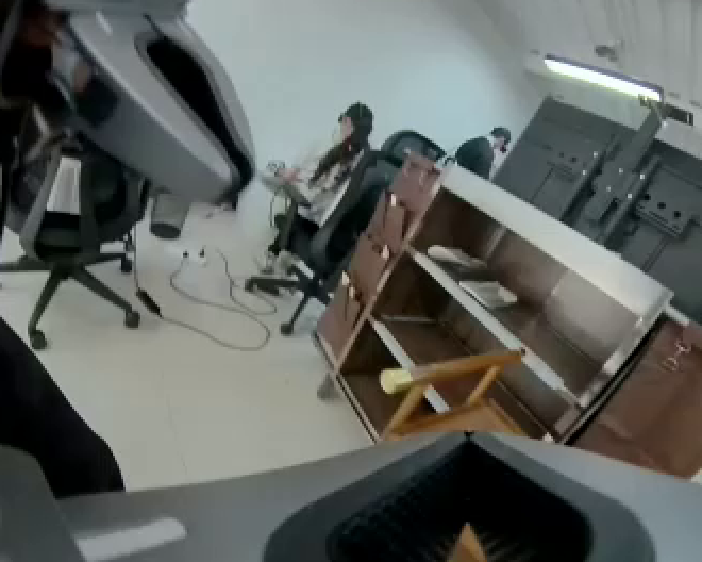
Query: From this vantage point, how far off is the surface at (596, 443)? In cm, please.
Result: 53.1 cm
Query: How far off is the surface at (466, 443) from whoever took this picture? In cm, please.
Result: 9.9 cm
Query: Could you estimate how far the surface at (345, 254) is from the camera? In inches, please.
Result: 60.7 in
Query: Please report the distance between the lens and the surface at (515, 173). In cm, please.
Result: 142.6 cm
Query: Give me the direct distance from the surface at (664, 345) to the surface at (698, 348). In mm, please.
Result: 70 mm
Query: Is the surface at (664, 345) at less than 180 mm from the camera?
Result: Nope
